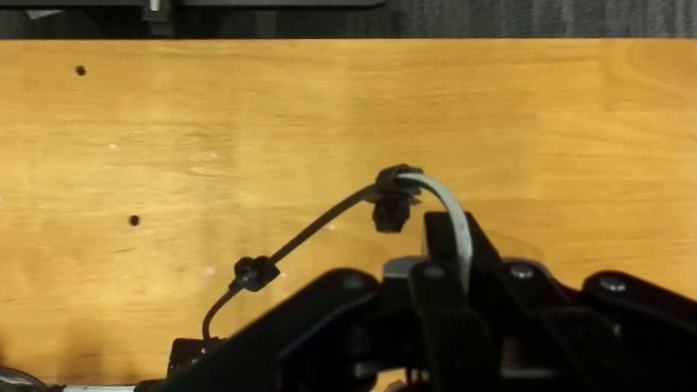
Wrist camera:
distance camera the surface at (593, 88)
(in centimetres) Roughly is fine.

Approximately 50 cm.

Depth ordering question: the surface at (158, 164) in front of the surface at (483, 344) relative to the camera?

Nope

Do you think the surface at (695, 121) or the surface at (624, 1) is closer to the camera?

The surface at (695, 121) sits closer.

Depth to the surface at (14, 112), please. (in centimetres) Roughly is fine.

It's 47 cm away.

Estimate, in the real 3D scene, the distance from the surface at (624, 1) to the surface at (593, 88). (in centimetres) Roughly is fine.

Straight line: 110 cm.

What's the as-the-crow-flies distance from the surface at (359, 101) to the surface at (14, 112)? (in centimetres) Roughly is fine.

~29 cm

Tell me how far into the scene the surface at (359, 101) sits, measured from the camera. (in centimetres) Roughly is fine.

I'd say 49 cm.

